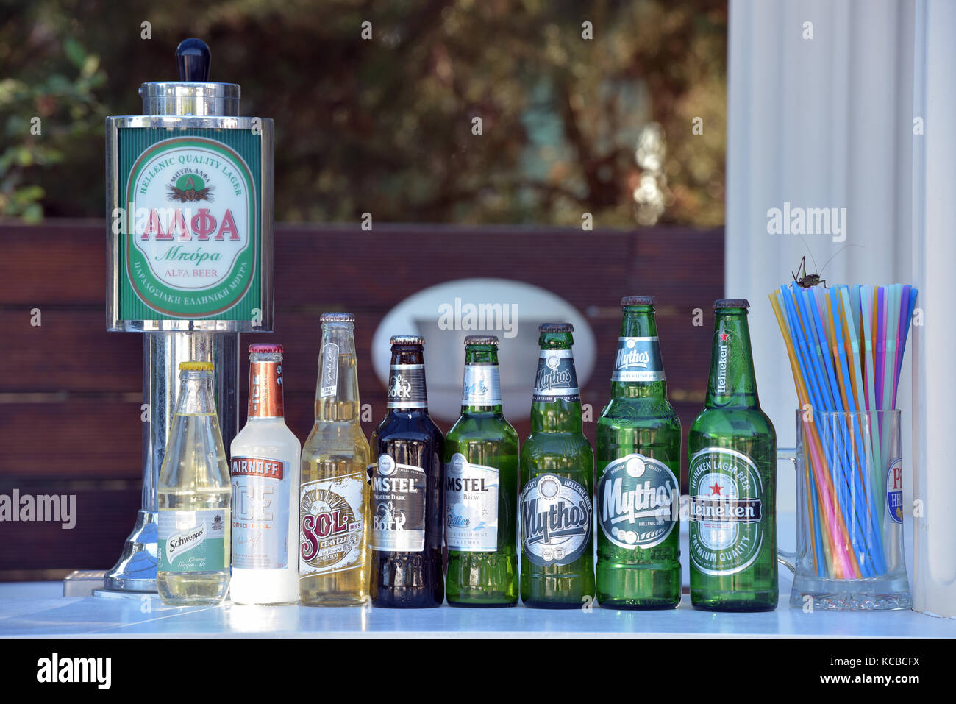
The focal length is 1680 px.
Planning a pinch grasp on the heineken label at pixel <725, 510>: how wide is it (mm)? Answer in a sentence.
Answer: The heineken label at pixel <725, 510> has a width of 70 millimetres.
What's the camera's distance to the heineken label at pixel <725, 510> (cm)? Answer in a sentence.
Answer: Relative to the camera, the heineken label at pixel <725, 510> sits at a depth of 140.6 centimetres.
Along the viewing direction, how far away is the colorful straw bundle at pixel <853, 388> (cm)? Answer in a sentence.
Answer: From where the picture was taken, the colorful straw bundle at pixel <853, 388> is about 144.7 centimetres away.
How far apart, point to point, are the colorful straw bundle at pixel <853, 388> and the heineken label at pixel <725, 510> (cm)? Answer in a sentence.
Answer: The segment joining the colorful straw bundle at pixel <853, 388> and the heineken label at pixel <725, 510> has a length of 16.0 centimetres.
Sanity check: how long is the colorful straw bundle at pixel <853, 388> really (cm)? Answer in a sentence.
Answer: In the real world, the longest dimension of the colorful straw bundle at pixel <853, 388> is about 24.8 centimetres.
